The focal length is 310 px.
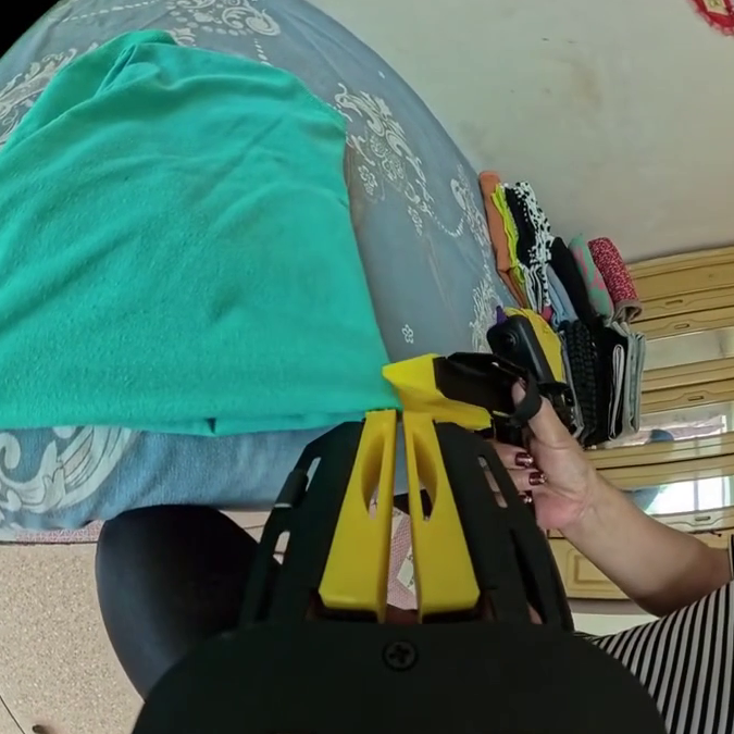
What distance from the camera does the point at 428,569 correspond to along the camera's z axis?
6.0 centimetres

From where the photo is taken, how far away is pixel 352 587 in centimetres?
5.7

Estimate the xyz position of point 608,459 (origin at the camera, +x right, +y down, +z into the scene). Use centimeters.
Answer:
(166.3, 57.2, 160.7)

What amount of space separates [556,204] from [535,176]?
0.259 meters

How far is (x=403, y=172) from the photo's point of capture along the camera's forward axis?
654mm

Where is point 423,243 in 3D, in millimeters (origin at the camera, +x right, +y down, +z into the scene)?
(113, -265, 620)

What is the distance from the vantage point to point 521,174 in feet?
4.111

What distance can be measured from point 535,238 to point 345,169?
0.850 meters

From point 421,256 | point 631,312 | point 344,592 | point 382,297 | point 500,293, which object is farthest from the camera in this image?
point 631,312

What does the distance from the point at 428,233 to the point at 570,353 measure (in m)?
1.062

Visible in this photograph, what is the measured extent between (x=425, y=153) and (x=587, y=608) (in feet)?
8.619

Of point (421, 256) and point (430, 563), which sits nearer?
point (430, 563)

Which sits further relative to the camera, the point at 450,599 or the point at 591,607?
the point at 591,607

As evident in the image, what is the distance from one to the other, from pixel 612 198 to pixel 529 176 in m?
0.559

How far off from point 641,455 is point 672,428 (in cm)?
30.0

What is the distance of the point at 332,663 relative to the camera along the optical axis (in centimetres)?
3.7

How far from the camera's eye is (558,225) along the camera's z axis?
5.055ft

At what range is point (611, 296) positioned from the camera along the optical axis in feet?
4.150

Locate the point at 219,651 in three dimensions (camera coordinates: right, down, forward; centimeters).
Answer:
(-3.2, 5.3, 3.8)

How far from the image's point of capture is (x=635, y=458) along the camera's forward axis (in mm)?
1452

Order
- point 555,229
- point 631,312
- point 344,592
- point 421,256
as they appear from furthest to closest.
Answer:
point 555,229 → point 631,312 → point 421,256 → point 344,592

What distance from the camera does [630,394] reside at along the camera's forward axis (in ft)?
3.263

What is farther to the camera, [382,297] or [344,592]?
[382,297]
